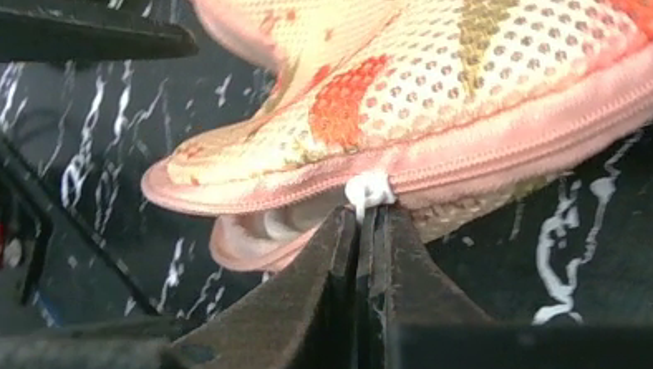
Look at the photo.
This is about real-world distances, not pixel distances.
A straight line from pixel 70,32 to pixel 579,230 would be seventeen centimetres long.
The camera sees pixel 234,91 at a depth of thirty-seven centimetres.
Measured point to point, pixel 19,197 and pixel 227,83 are twenty-five centimetres apart.
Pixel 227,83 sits thirty-eight centimetres from the camera.
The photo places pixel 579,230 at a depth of twenty-three centimetres.
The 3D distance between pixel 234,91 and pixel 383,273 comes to twenty-eight centimetres.
